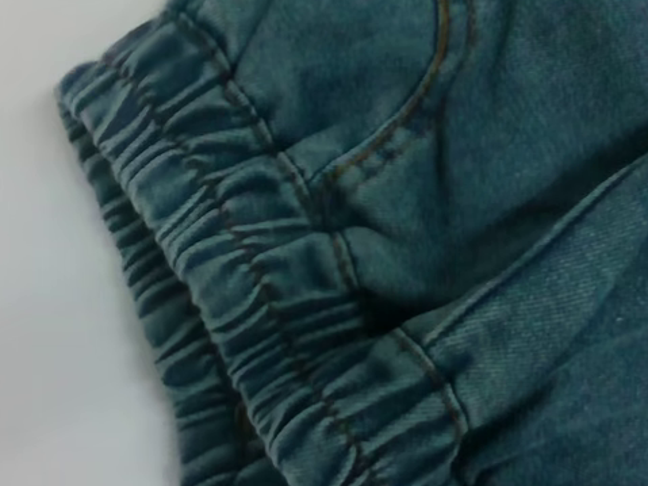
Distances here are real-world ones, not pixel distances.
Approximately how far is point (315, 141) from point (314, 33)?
33mm

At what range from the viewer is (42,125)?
24.9 centimetres

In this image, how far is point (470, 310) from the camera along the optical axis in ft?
0.708

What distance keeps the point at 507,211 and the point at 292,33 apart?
3.26 inches

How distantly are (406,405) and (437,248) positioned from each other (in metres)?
0.052

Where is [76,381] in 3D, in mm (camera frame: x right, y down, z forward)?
(-71, 40, 234)

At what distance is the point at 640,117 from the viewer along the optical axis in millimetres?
252

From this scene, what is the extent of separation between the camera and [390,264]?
235mm

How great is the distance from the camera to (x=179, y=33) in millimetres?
245

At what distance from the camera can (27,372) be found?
23.5 cm

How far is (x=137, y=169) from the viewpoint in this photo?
0.759 ft

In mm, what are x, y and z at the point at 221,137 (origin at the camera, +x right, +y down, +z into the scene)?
(-30, -31, 239)

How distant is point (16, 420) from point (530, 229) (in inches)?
6.21

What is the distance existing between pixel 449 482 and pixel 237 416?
0.061 meters

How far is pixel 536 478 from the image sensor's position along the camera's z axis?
233 mm

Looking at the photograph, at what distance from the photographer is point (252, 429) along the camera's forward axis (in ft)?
0.758

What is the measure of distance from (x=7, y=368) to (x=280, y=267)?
3.36 inches

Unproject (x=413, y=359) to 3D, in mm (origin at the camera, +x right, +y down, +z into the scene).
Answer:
(23, 30, 211)
